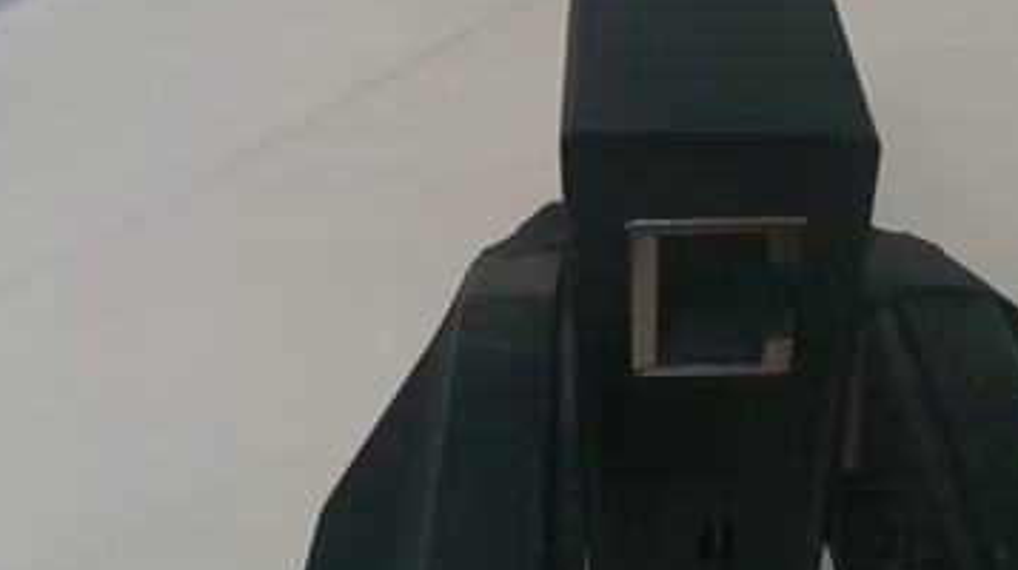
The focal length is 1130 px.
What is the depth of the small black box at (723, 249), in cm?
7.0
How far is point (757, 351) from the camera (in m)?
0.074
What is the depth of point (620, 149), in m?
0.068
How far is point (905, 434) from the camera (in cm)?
6.8
